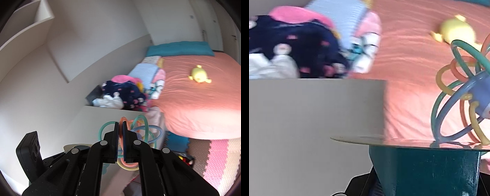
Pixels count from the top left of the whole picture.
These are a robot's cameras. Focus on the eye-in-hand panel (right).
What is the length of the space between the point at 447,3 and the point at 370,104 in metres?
1.500

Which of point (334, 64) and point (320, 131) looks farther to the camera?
point (334, 64)

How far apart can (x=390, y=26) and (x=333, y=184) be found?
101.1 cm

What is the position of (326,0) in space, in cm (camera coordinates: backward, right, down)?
(-96.8, -23.6, -47.4)

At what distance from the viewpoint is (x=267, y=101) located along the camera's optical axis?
0.344m

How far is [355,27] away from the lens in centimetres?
90.1

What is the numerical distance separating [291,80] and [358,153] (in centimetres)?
20.1

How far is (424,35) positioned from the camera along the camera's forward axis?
106.1 centimetres

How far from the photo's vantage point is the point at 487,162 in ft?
3.251

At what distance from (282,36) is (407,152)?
21.70 inches

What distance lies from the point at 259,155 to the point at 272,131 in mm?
42

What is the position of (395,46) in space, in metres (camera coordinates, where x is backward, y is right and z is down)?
(-0.961, 0.113, -0.235)

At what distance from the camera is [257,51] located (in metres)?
0.536

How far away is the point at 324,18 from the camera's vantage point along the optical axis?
0.614 meters

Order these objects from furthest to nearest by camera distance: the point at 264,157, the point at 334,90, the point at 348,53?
1. the point at 348,53
2. the point at 334,90
3. the point at 264,157

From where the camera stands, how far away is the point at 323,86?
365 millimetres

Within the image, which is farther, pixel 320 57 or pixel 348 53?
pixel 348 53

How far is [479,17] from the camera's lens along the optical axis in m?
1.320

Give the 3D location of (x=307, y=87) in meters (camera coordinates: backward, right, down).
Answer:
(-0.365, -0.110, -0.018)

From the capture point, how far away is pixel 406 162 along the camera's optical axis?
8.3 cm

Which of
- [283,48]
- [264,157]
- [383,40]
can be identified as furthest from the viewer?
[383,40]

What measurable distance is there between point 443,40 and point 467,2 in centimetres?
88.9

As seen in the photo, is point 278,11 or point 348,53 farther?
point 348,53
